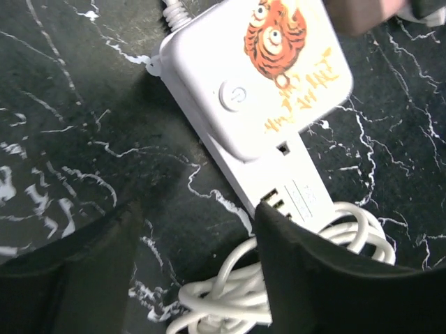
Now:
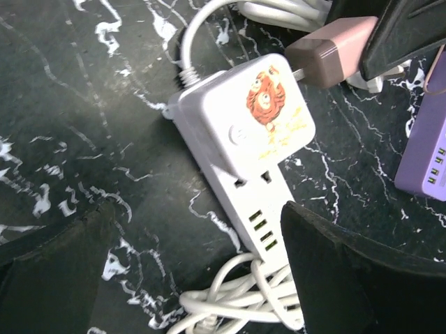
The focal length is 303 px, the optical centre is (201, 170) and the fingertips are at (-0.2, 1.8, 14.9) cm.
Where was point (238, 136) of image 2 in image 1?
[232, 98]
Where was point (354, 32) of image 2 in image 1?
out of view
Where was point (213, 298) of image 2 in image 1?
[220, 290]
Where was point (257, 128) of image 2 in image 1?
[263, 84]
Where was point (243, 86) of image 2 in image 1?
[242, 19]
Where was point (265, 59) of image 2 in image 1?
out of view
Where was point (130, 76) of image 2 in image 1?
[98, 20]
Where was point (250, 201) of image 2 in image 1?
[262, 179]
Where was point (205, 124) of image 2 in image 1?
[185, 83]
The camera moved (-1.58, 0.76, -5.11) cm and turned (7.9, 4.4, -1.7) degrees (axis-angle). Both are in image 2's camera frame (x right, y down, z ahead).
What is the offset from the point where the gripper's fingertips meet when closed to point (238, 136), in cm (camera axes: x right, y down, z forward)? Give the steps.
Same point in image 1: (232, 98)
Lens distortion: small
Without the rotation = (232, 98) rotated by (-7.9, -4.4, 1.7) degrees = (210, 142)
Disparity in x = 210 - 238 = -28 px
Pixels from centre = 210 - 201 = 9 px
Depth = (focal length * move right - pixels from centre * move ahead) / disparity = (303 * (-1.58) - 9 * (-5.11)) / (-28) = (-478.74 - (-45.99)) / (-28) = -432.75 / (-28) = 15.5 cm
Right of the camera = (x - centre x) * depth / focal length = (238 - 201) * 15.5 / 303 = 1.9 cm
Down from the camera = (y - centre y) * depth / focal length = (136 - 170) * 15.5 / 303 = -1.7 cm
From the fingertips = (right, down, depth) - fingertips = (1.9, -1.7, 15.5) - (-0.2, 1.8, 14.9) = (2.1, -3.5, 0.6) cm
Between the fingers? no
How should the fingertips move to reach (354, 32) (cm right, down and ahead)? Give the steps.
Same point in image 1: out of view, so can't triangulate
Depth: about 17.0 cm
Right of the camera = (x - centre x) * depth / focal length = (354 - 201) * 17.0 / 303 = 8.6 cm
Down from the camera = (y - centre y) * depth / focal length = (32 - 170) * 17.0 / 303 = -7.7 cm
From the fingertips = (right, down, depth) - fingertips = (8.6, -7.7, 17.0) - (-0.2, 1.8, 14.9) = (8.8, -9.5, 2.1) cm
Between the fingers? no
